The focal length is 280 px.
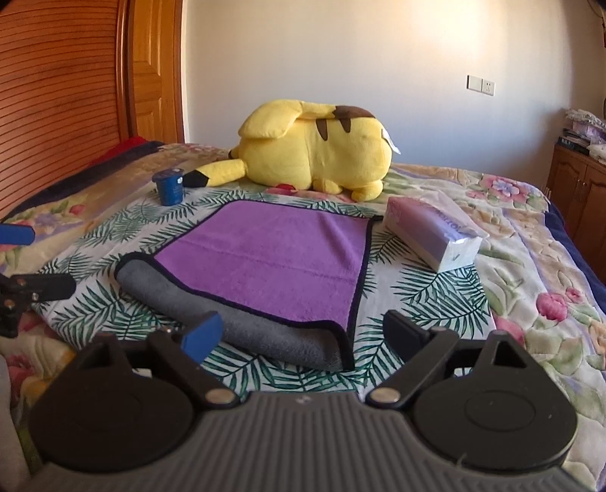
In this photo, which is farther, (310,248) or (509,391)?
(310,248)

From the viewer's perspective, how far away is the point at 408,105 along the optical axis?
133.1 centimetres

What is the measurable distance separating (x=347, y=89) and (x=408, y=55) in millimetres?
411

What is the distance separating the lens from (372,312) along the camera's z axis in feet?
0.98

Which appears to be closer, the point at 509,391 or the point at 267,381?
the point at 509,391

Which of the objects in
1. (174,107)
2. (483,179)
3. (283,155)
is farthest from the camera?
(174,107)

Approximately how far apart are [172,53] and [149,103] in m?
0.42

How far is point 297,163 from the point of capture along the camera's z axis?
625mm

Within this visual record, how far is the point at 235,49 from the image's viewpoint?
4.592 feet

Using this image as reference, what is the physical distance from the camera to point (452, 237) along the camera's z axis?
342 millimetres

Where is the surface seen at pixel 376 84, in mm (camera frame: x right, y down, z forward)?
(395, -911, 1325)

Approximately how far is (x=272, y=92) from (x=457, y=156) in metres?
1.16

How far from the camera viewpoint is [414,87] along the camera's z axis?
1.27 m

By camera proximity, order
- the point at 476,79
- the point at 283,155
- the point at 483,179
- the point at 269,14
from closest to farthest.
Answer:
the point at 283,155, the point at 483,179, the point at 476,79, the point at 269,14

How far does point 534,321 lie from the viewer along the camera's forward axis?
0.30 metres

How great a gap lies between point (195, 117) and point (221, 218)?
1.65m

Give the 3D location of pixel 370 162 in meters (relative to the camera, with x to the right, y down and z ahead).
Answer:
(0.145, -0.191, 0.592)

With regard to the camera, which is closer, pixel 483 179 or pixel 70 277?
pixel 70 277

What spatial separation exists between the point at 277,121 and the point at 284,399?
0.63 meters

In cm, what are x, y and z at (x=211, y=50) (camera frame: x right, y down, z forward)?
(-61.7, -130.3, 143.3)

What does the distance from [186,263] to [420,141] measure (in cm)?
147.8

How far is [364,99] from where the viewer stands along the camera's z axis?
1391mm

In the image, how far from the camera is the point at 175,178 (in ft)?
1.65
